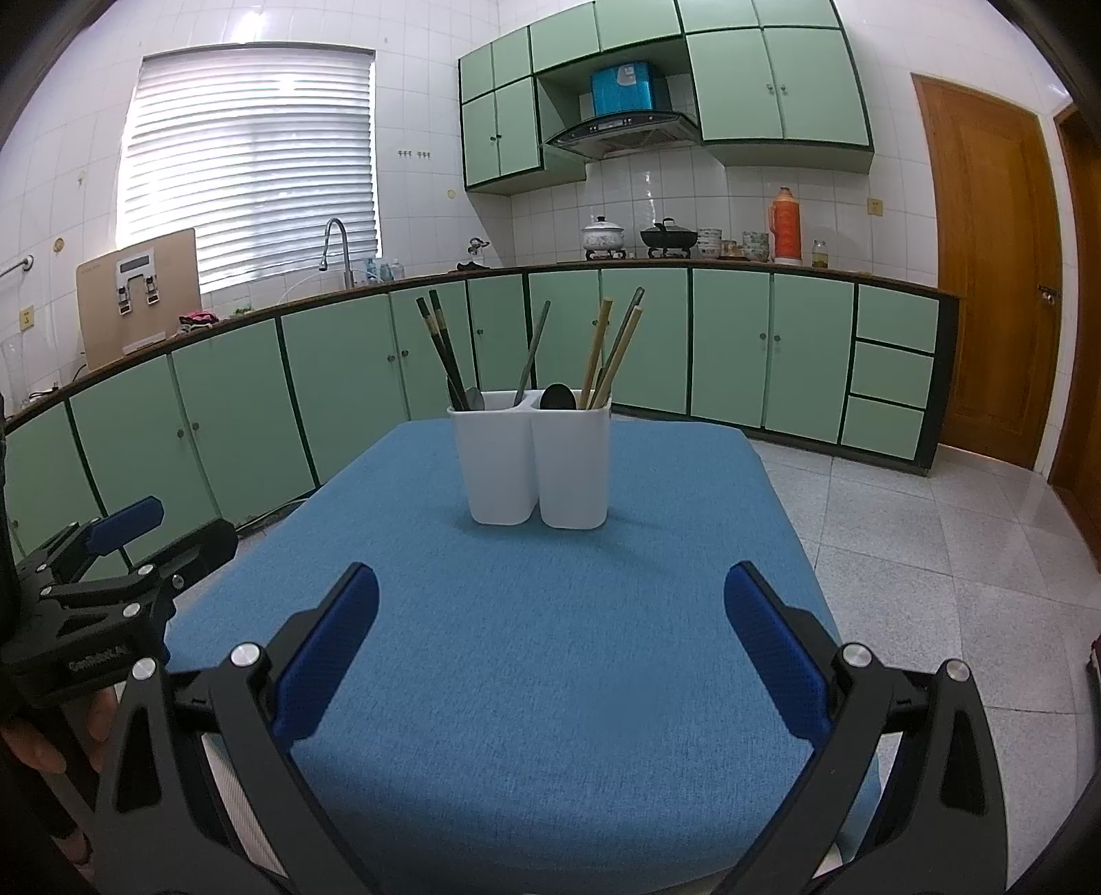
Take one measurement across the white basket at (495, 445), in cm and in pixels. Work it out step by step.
True size ≈ 13.9 cm
Edges: (491, 524), (494, 392)
Size in the image = sqrt((494 - 491)^2 + (524 - 392)^2) = 132 px
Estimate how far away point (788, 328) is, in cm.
149.4
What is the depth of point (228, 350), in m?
1.107
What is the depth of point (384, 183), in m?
1.893
